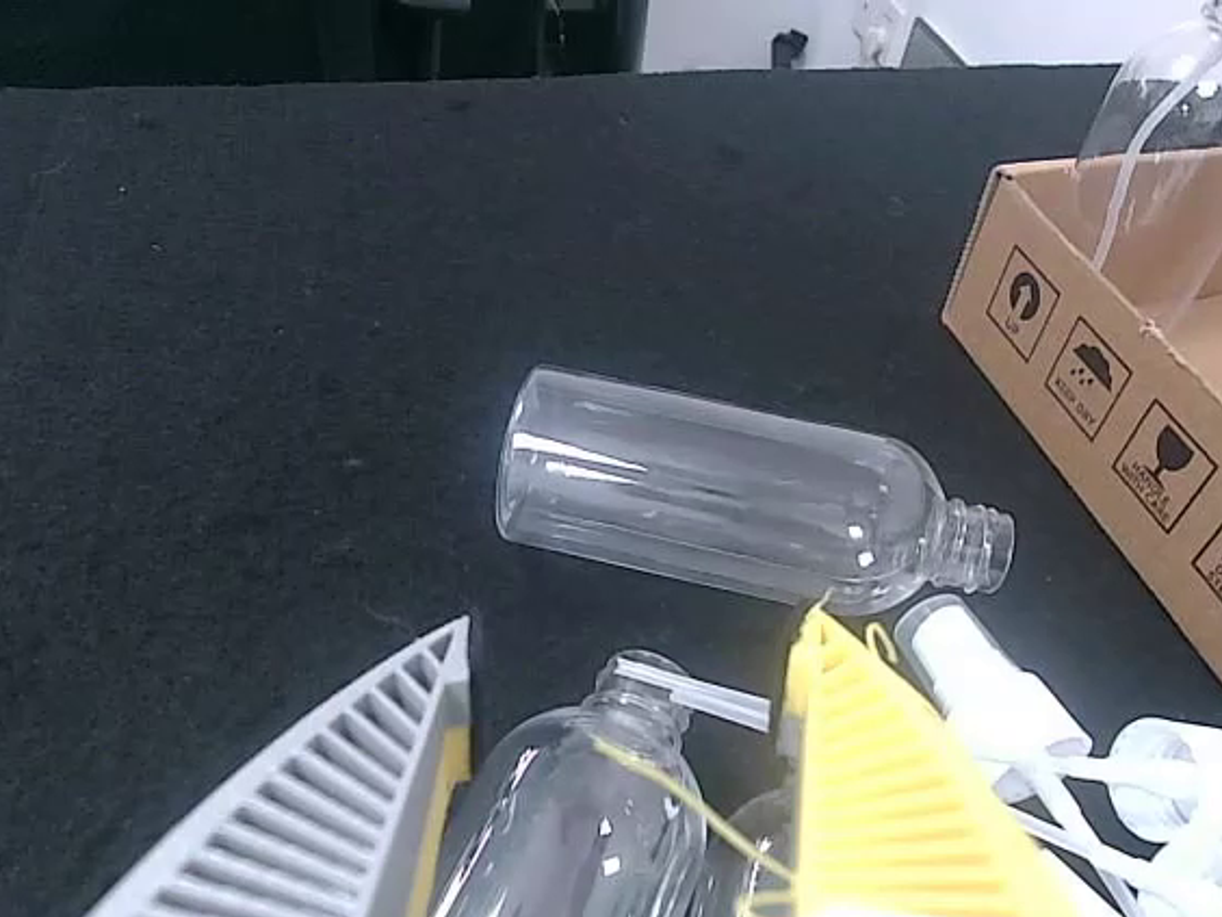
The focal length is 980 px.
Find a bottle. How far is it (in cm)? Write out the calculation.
Pixel: (644, 478)
Endpoints: (502, 449), (1011, 557)
Size in pixels = √((1011 − 502)² + (557 − 449)²) = 520 px
Physical size ≈ 11.7 cm
Depth = focal length × physical size ÷ size in pixels = 980 × 11.7 ÷ 520 = 22.1 cm
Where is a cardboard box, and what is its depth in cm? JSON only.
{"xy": [1177, 432], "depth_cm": 23.5}
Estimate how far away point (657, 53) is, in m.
1.812
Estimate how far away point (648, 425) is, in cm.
22.6
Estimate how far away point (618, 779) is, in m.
0.175
